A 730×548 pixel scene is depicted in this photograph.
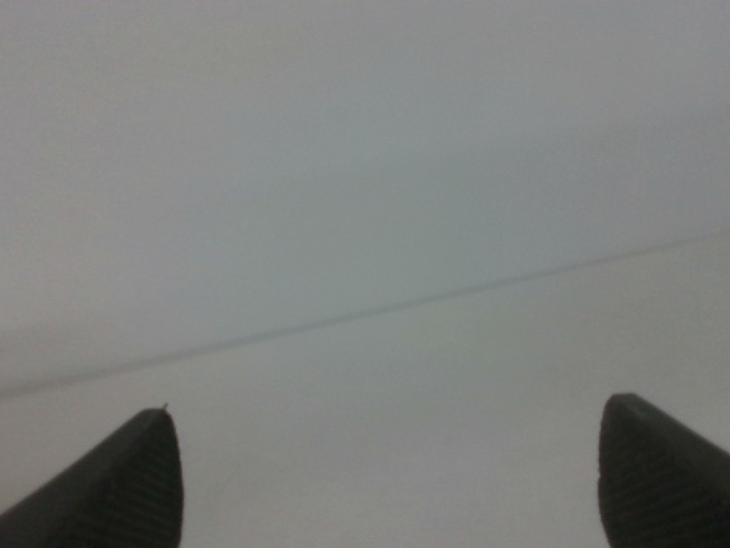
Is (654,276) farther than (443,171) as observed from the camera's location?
Yes

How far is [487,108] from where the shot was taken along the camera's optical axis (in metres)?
0.620

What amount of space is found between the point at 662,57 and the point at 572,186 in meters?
0.146

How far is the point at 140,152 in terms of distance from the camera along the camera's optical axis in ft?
1.758

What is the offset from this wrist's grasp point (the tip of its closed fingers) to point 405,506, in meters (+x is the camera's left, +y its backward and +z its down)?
(-0.025, -0.405, 0.147)

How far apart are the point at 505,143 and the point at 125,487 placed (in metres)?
0.600

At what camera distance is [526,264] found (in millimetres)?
754

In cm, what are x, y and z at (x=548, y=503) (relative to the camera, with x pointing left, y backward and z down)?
(-13.9, -52.2, 17.4)

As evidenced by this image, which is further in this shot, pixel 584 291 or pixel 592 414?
pixel 584 291

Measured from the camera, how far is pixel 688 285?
73.7 cm

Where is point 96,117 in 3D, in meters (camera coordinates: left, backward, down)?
(0.196, -0.510, -0.114)

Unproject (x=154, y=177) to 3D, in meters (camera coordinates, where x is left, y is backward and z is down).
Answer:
(0.167, -0.551, -0.077)

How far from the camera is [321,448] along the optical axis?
0.571 metres

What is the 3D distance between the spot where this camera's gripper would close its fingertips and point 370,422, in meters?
0.483

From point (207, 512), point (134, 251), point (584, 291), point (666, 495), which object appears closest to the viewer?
point (666, 495)

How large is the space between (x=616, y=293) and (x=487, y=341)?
6.52 inches

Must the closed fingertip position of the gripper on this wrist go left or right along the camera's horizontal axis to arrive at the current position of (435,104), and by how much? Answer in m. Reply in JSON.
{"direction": "right", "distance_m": 0.056}

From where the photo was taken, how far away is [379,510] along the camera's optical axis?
1.706 ft

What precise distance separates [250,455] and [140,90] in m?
0.297

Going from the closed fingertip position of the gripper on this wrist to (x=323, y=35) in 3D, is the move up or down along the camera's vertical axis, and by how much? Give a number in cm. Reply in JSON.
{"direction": "up", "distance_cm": 21.2}

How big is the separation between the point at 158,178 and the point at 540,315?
393 mm

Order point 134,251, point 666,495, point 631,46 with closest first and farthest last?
point 666,495
point 134,251
point 631,46

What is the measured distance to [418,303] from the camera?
0.722m

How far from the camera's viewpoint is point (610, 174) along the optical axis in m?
0.719

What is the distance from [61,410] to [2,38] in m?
0.314

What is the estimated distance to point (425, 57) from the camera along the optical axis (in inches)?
22.44

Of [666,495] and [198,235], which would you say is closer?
[666,495]
